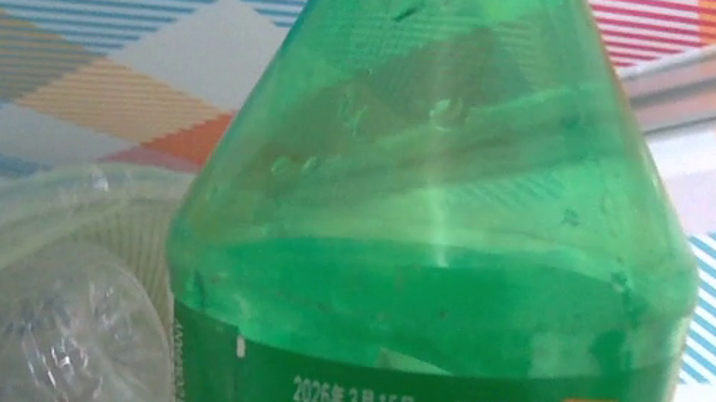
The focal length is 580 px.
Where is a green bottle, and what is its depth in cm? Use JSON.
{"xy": [430, 256], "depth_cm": 5.2}
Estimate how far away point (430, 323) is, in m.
0.050
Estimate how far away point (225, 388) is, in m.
0.055
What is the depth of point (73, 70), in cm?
29.6
